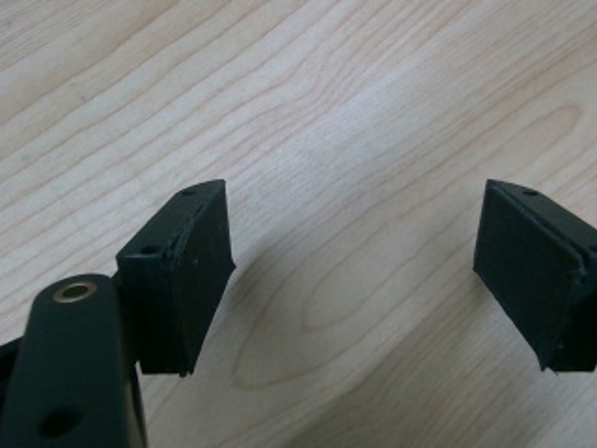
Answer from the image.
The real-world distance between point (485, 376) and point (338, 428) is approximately 3.9 centimetres.
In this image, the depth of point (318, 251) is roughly 11.2 centimetres.
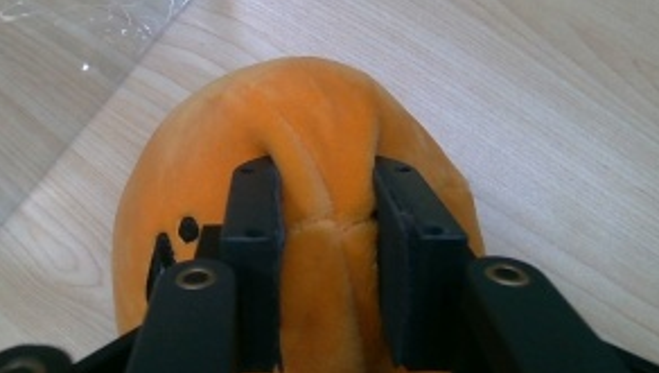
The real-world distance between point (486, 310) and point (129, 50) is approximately 23.2 centimetres.
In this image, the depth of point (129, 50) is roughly 24.2 centimetres.
